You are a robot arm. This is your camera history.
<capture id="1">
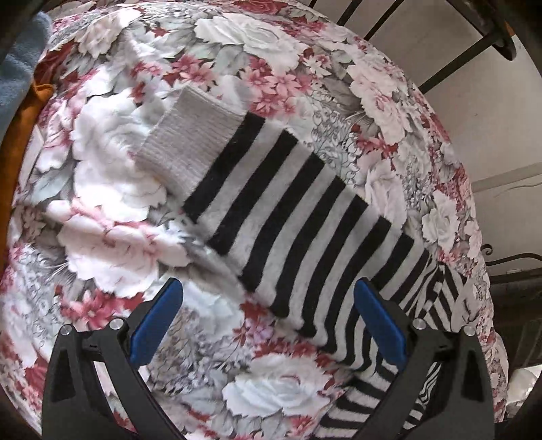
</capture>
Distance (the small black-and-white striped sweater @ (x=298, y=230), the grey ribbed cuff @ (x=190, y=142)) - 7.8 centimetres
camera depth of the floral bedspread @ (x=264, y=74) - 11.1 centimetres
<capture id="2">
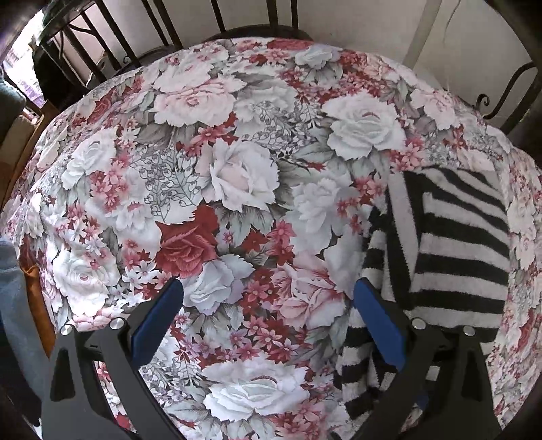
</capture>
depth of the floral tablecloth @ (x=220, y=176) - 22.1 centimetres
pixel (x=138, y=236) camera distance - 20.4 centimetres
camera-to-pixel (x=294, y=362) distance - 17.0 centimetres
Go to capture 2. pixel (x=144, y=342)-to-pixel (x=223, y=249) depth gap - 14.3 centimetres
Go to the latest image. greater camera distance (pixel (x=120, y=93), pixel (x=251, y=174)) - pixel (x=120, y=93)
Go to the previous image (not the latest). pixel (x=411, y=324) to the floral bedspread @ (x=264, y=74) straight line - 15.7 centimetres
